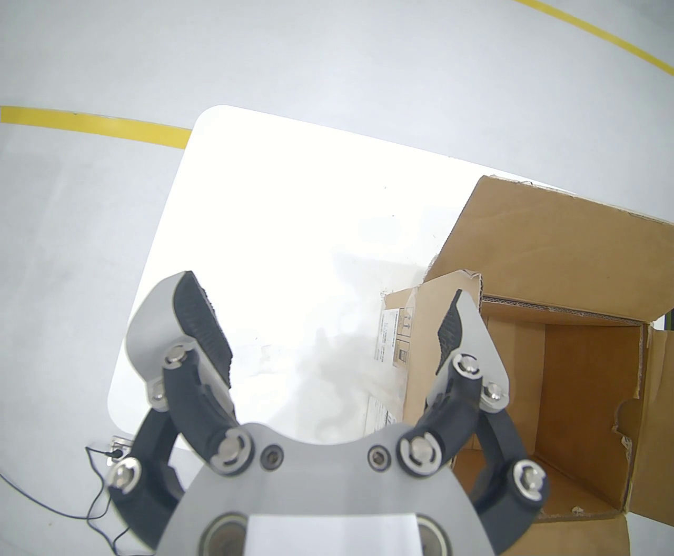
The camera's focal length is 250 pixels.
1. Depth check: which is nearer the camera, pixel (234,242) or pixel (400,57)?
pixel (234,242)
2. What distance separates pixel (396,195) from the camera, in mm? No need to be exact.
445
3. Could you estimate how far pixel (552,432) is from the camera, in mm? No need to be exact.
370
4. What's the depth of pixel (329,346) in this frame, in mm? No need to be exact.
409
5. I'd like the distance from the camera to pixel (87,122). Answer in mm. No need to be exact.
1073
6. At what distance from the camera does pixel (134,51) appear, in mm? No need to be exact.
1130
